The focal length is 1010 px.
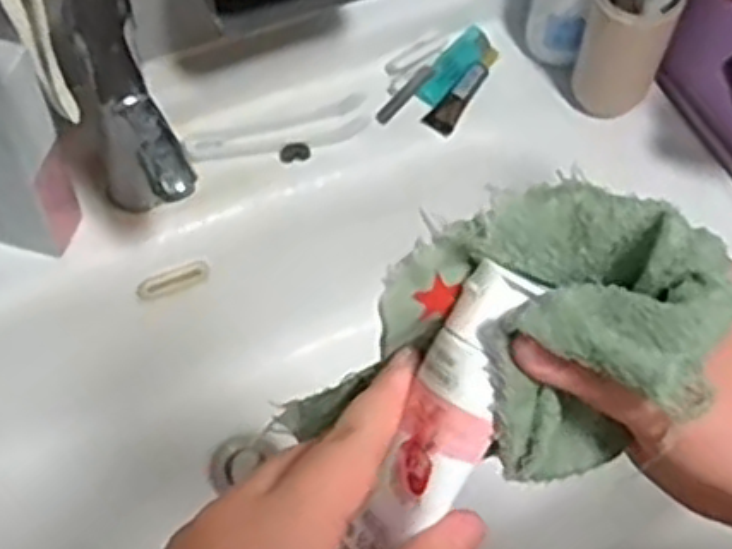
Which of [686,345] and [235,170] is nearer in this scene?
[686,345]

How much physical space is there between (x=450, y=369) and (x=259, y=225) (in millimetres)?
503

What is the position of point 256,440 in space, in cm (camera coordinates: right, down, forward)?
(-8.8, 13.2, 79.3)

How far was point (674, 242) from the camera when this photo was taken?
0.899ft

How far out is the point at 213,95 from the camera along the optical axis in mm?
770

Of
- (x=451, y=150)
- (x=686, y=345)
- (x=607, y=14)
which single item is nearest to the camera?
(x=686, y=345)

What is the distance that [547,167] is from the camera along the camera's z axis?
30.91 inches

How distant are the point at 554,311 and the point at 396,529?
0.078 m

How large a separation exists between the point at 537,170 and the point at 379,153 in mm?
120

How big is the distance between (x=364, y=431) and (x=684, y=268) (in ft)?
0.315

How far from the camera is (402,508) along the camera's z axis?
29.2 centimetres

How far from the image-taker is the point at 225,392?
2.705 feet

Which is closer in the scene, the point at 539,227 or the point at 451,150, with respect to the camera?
the point at 539,227

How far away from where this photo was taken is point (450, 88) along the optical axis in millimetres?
799

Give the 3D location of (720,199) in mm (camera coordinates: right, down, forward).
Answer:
(254, -52, 765)

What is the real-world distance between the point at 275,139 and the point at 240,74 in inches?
2.19

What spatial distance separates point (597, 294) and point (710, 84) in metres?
0.513

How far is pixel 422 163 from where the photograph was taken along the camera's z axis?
0.801 meters

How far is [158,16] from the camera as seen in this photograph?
71.9 cm

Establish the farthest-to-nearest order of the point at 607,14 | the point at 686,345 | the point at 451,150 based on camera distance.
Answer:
the point at 451,150 > the point at 607,14 > the point at 686,345

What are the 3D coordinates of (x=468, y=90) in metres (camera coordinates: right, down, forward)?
(0.077, -0.140, 0.801)

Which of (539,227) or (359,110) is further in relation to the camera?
(359,110)

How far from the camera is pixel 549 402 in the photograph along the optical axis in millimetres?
288
